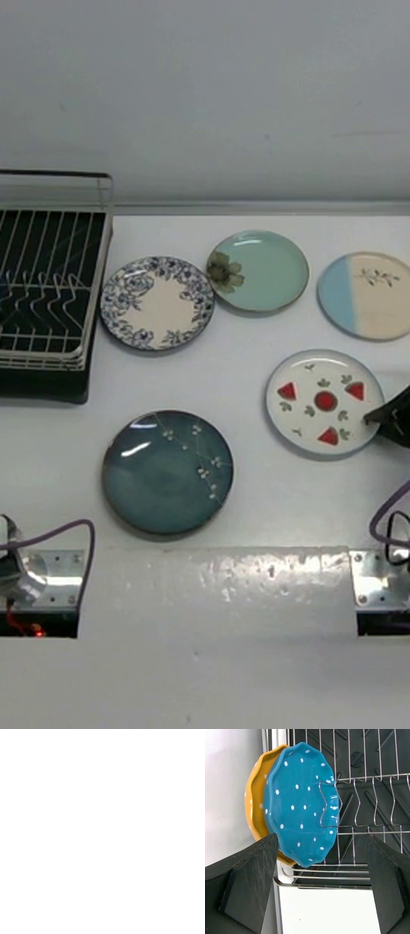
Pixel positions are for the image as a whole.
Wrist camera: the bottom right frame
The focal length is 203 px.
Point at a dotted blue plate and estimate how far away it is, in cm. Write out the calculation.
Location: (300, 805)
Endpoints: (286, 748), (316, 862)
Apparent span = √((316 − 286)² + (862 − 748)²) = 118 px
Real span ≈ 18.3 cm
Distance = focal length × real span / apparent span = 203 × 18.3 / 118 = 31.5 cm
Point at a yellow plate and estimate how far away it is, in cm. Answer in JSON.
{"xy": [255, 800], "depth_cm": 26.5}
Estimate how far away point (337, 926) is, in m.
0.445
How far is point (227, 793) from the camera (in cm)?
46.8
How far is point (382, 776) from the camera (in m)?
0.386
